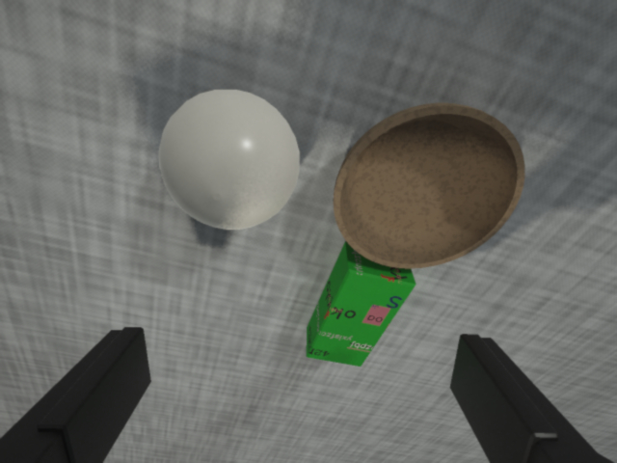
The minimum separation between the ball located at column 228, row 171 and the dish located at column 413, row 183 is 1.3 cm.
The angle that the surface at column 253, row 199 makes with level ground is 24 degrees.
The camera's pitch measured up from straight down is 37 degrees.
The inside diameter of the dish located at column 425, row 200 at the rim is 5.7 cm.
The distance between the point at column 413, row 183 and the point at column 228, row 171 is 7.2 cm.
